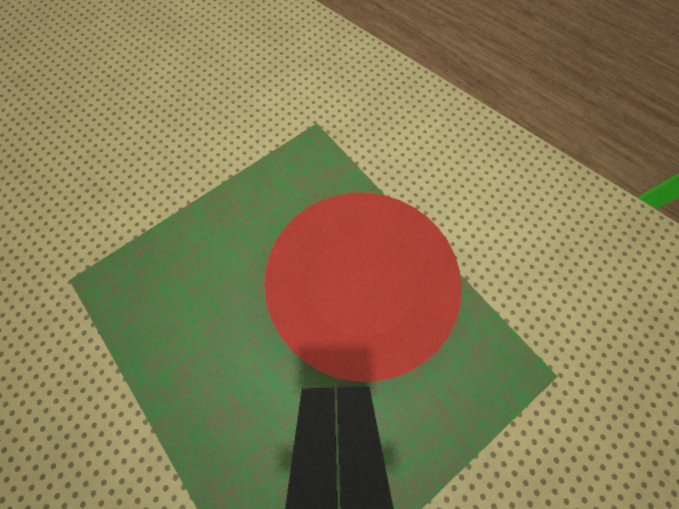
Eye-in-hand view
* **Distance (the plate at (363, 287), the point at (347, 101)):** 270 mm.
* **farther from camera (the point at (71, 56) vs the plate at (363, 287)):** The point at (71, 56).
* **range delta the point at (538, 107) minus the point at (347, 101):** 1199 mm.
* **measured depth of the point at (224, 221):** 386 mm.
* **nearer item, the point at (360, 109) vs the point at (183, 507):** The point at (183, 507).
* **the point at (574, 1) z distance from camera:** 1934 mm.
